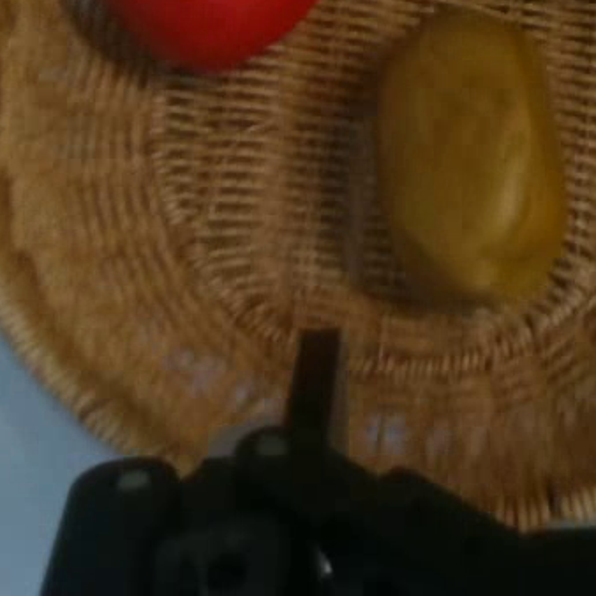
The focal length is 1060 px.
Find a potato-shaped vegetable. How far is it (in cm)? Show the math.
Pixel: (469, 159)
Opposite edges: (451, 10), (484, 300)
Span in the image = √((484 − 451)² + (300 − 10)²) = 292 px
True span ≈ 9.0 cm
Distance from the camera = focal length × true span / span in the image = 1060 × 9.0 / 292 = 32.7 cm
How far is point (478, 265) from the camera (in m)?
0.293
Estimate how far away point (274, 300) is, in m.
0.343
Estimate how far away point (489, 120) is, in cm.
30.2
